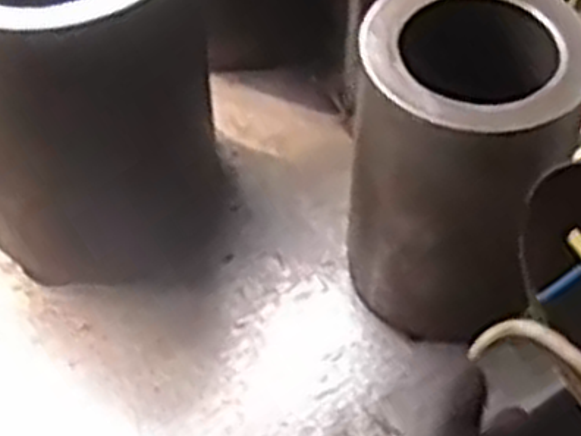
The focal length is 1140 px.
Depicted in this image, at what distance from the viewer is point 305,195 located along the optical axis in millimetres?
552

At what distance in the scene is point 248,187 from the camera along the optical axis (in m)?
0.552

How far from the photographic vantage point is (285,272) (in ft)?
1.710

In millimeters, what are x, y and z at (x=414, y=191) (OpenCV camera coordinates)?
(47, -10, 432)

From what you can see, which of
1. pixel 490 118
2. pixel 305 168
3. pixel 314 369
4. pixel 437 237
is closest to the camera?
pixel 490 118

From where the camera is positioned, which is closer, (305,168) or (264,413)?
(264,413)

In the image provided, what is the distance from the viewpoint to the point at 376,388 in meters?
0.487

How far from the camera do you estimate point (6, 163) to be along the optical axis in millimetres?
484

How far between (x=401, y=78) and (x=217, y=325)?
0.154 meters

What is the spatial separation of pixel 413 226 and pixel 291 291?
0.294 ft

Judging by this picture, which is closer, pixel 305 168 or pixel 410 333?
pixel 410 333

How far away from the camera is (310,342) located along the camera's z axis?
1.638ft

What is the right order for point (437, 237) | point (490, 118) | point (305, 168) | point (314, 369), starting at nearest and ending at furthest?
point (490, 118) → point (437, 237) → point (314, 369) → point (305, 168)

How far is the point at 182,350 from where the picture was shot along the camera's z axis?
19.67 inches

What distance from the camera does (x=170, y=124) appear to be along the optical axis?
1.679 feet

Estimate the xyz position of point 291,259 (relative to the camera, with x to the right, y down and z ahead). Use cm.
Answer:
(0.0, 1.9, 52.7)

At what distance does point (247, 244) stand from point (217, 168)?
3.9cm

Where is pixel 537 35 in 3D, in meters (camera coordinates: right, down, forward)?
(0.095, -0.070, 0.434)

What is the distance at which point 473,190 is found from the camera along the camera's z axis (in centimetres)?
41.6

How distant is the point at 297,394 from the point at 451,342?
71 millimetres

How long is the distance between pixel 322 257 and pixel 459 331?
0.079 metres

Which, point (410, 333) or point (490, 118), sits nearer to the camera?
point (490, 118)
